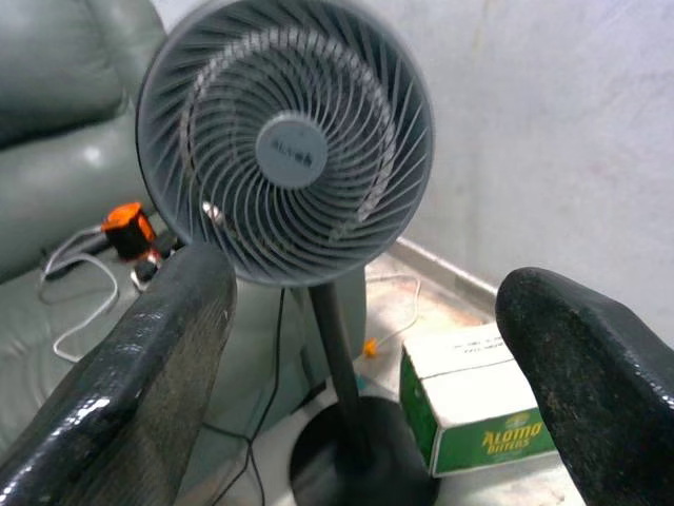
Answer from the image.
Point (590,92) nearer to the lens than point (373,142)? (Y/N) N.
How much distance lies between point (62,172) and point (139,346), point to point? Round it. Don't use digits. One hundred one centimetres.
Estimate how far from the lens point (139,346) is. Round it. Don't use digits. Six centimetres.
am i right that point (265,389) is further from camera than point (62,172)
(Y/N) N.
What depth would a depth sensor at the camera report for point (440,330)? Round it. Don't use digits. One hundred six centimetres.
How far is point (440,330) from point (407,322)? Round it. Don't use digits. Nine centimetres.
